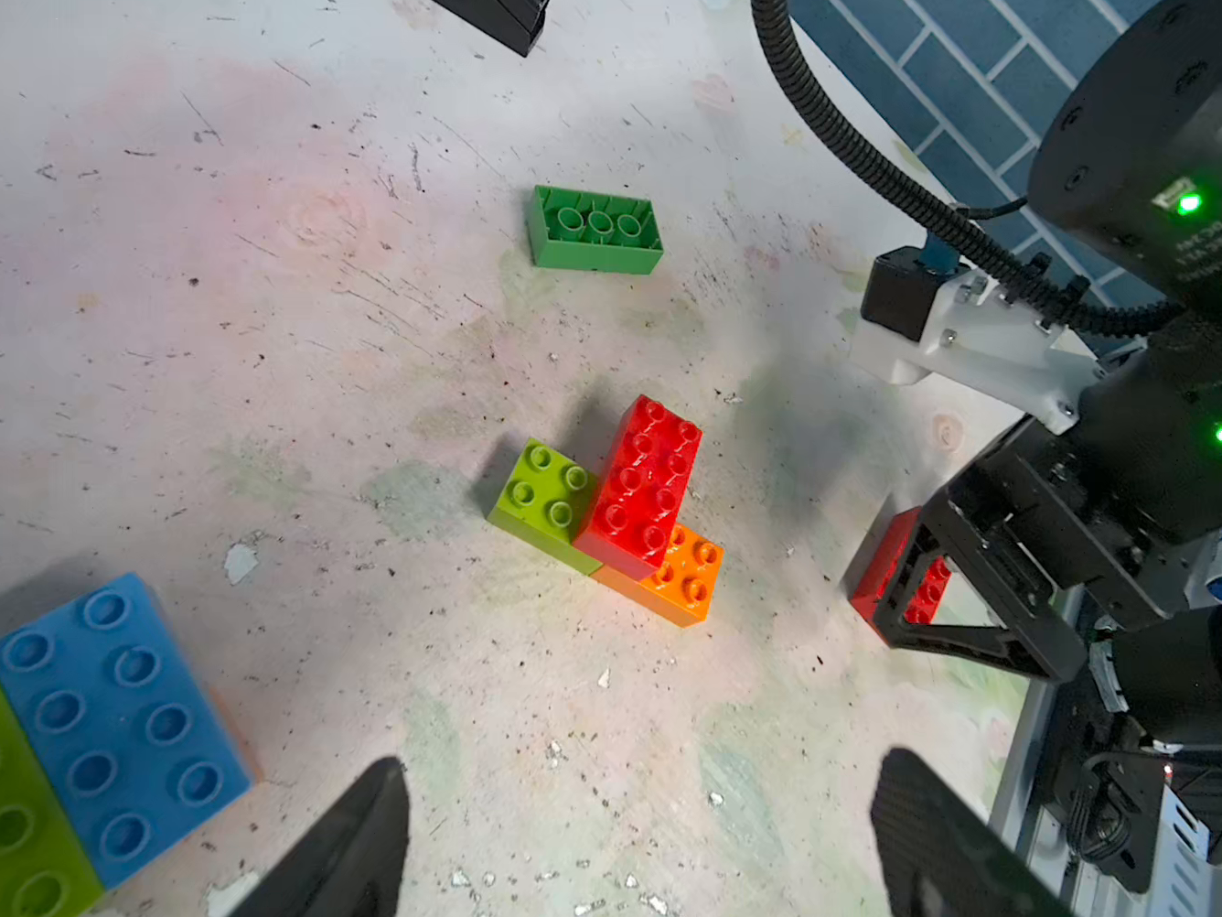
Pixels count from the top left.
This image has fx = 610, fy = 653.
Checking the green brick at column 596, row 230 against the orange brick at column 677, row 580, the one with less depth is the orange brick.
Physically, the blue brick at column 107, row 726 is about 63 mm in length.
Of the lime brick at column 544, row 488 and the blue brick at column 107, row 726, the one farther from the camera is the lime brick.
